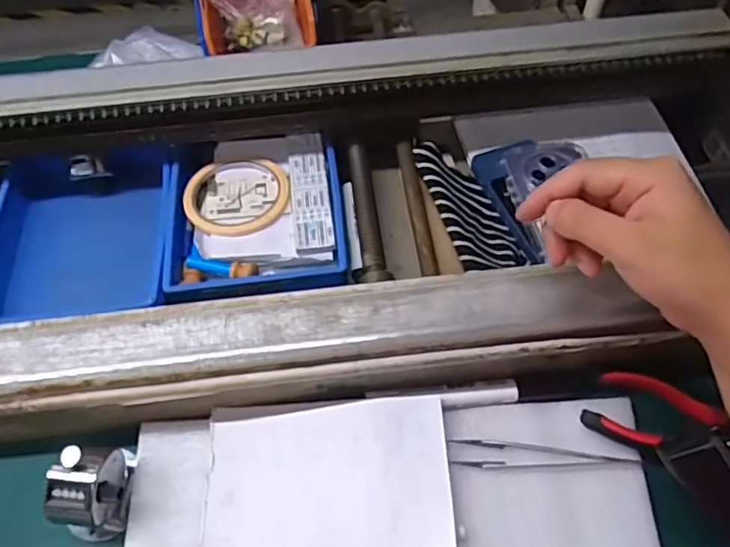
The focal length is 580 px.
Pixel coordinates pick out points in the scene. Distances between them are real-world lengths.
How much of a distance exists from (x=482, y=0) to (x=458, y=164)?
2.131 feet

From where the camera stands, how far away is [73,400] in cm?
34.2

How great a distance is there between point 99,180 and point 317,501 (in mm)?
396

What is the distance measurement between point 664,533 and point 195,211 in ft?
1.416

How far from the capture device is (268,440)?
36.4 centimetres

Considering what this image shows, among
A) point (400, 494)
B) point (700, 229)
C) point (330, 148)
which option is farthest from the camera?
point (330, 148)

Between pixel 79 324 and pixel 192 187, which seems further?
pixel 192 187

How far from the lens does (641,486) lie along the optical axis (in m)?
0.352

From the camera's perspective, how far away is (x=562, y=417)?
1.245 feet

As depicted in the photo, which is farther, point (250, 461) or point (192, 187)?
point (192, 187)

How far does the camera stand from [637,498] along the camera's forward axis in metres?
0.348

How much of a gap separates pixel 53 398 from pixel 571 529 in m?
0.313

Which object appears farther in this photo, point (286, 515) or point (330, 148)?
point (330, 148)

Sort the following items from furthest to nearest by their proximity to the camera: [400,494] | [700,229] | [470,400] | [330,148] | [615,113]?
[615,113], [330,148], [470,400], [400,494], [700,229]

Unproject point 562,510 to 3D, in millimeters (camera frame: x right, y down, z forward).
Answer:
(116, 140, 343)

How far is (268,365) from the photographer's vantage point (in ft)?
1.130

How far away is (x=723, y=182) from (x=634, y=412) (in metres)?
1.065

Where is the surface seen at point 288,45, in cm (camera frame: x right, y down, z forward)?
(-8.5, -25.4, 64.5)

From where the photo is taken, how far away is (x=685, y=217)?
272 mm

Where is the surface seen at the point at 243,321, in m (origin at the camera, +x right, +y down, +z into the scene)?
(-0.075, 0.030, 0.357)

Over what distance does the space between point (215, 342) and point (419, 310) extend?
12.4 cm

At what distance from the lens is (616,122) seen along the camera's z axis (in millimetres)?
663

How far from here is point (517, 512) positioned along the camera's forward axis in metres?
0.345
